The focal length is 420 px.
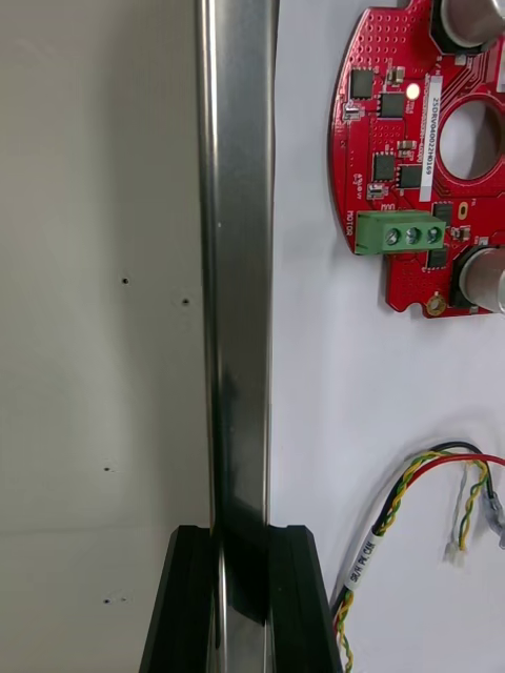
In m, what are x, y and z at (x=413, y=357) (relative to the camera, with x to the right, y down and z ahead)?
(0.062, 0.008, 0.151)

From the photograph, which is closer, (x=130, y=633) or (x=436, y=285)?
(x=436, y=285)

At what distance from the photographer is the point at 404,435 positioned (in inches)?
6.38

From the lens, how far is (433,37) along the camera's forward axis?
11.7 cm

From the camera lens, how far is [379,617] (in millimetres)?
194

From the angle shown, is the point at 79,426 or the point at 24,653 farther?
the point at 24,653

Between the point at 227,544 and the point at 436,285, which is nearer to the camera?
the point at 227,544

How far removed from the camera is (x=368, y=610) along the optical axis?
7.51 inches

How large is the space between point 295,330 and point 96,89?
0.088 m

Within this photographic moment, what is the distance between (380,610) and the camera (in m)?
0.192

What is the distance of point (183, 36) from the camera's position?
0.340ft

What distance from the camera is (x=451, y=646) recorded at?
0.212 m

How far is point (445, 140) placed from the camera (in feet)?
0.421

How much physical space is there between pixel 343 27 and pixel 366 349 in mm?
97

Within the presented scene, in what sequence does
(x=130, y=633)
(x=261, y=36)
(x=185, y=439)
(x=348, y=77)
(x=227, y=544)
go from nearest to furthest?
(x=261, y=36) → (x=227, y=544) → (x=348, y=77) → (x=185, y=439) → (x=130, y=633)

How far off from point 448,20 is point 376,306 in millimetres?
83

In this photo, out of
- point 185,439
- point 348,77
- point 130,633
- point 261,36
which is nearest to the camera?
point 261,36

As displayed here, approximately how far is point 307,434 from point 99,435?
0.238 ft

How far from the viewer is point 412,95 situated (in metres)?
0.121

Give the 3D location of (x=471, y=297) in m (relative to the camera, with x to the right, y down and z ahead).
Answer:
(0.079, -0.013, 0.142)

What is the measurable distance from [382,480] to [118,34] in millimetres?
171

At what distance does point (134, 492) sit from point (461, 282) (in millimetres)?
135

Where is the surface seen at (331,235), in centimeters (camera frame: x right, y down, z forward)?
(2.8, -3.2, 13.0)
